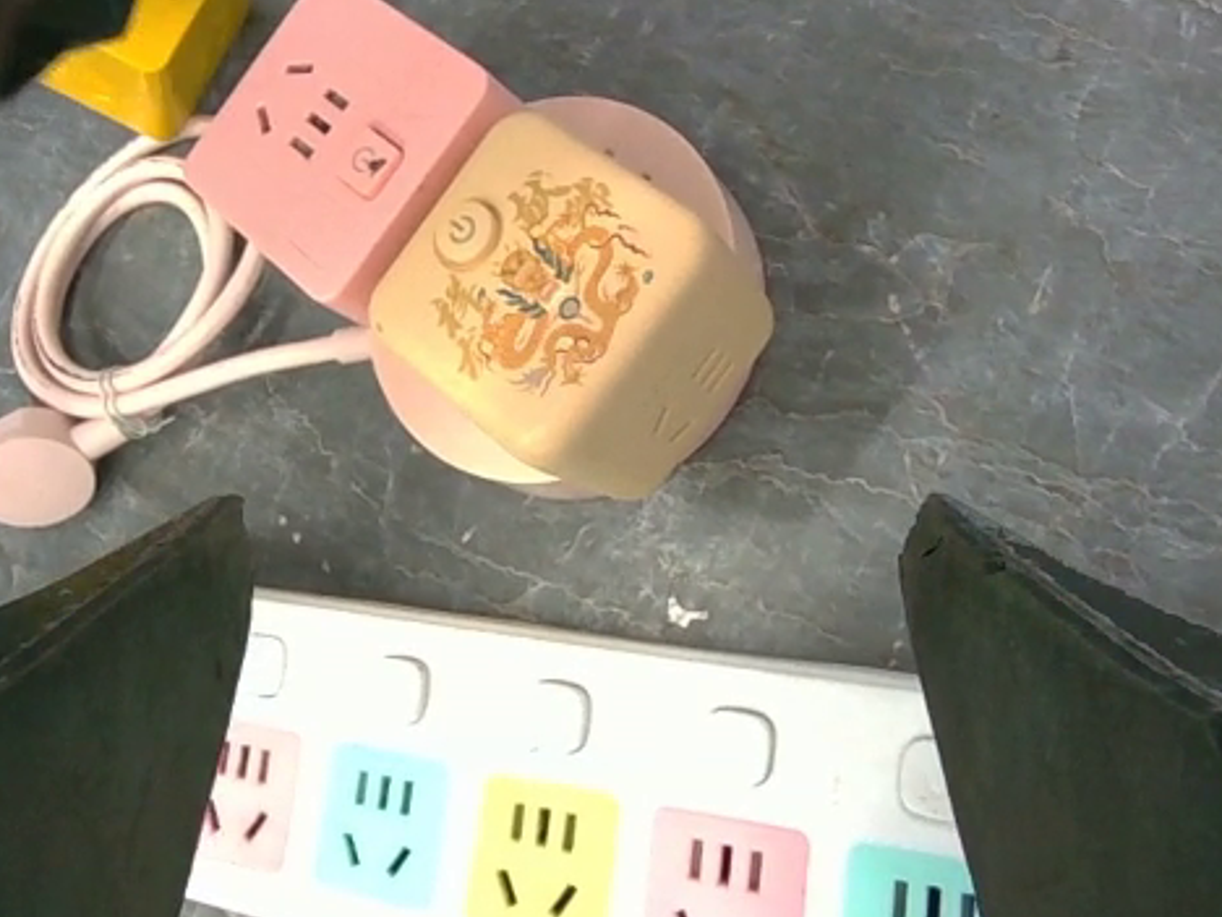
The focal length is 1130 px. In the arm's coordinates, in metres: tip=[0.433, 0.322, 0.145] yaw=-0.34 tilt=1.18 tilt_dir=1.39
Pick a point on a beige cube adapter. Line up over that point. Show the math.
Beige cube adapter: pixel (565, 301)
Where the gripper would land: (777, 596)
Offset right in the image ≈ -0.020 m
Offset up in the image ≈ 0.048 m
Image right, in the arm's axes = (cos(yaw), sin(yaw)) = (cos(-0.34), sin(-0.34)) = (0.943, -0.333)
Image up, in the arm's axes = (-sin(yaw), cos(yaw)) = (0.333, 0.943)
Move = offset right × image right + offset up × image up = -0.020 × (0.943, -0.333) + 0.048 × (0.333, 0.943) = (-0.003, 0.052) m
New position = tip + move = (0.433, 0.322) + (-0.003, 0.052) = (0.430, 0.374) m
Length of the move = √((-0.003)² + 0.052²) = 0.052 m
Lined up before the move (within 0.02 m)? 0.052 ≥ 0.02, so no
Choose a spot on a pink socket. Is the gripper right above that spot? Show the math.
Pink socket: pixel (359, 113)
Where the gripper would land: (777, 596)
Offset right in the image ≈ -0.068 m
Offset up in the image ≈ 0.096 m
Image right, in the arm's axes = (cos(yaw), sin(yaw)) = (cos(-0.34), sin(-0.34)) = (0.943, -0.333)
Image up, in the arm's axes = (-sin(yaw), cos(yaw)) = (0.333, 0.943)
Move = offset right × image right + offset up × image up = -0.068 × (0.943, -0.333) + 0.096 × (0.333, 0.943) = (-0.032, 0.113) m
New position = tip + move = (0.433, 0.322) + (-0.032, 0.113) = (0.401, 0.435) m
Length of the move = √((-0.032)² + 0.113²) = 0.117 m
Lined up (within 0.02 m)? 0.117 ≥ 0.02, so no
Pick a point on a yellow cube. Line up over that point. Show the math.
Yellow cube: pixel (134, 74)
Where the gripper would land: (777, 596)
Offset right in the image ≈ -0.166 m
Offset up in the image ≈ 0.145 m
Image right, in the arm's axes = (cos(yaw), sin(yaw)) = (cos(-0.34), sin(-0.34)) = (0.943, -0.333)
Image up, in the arm's axes = (-sin(yaw), cos(yaw)) = (0.333, 0.943)
Move = offset right × image right + offset up × image up = -0.166 × (0.943, -0.333) + 0.145 × (0.333, 0.943) = (-0.108, 0.192) m
New position = tip + move = (0.433, 0.322) + (-0.108, 0.192) = (0.325, 0.514) m
Length of the move = √((-0.108)² + 0.192²) = 0.220 m
Lined up before the move (within 0.02 m)? 0.220 ≥ 0.02, so no
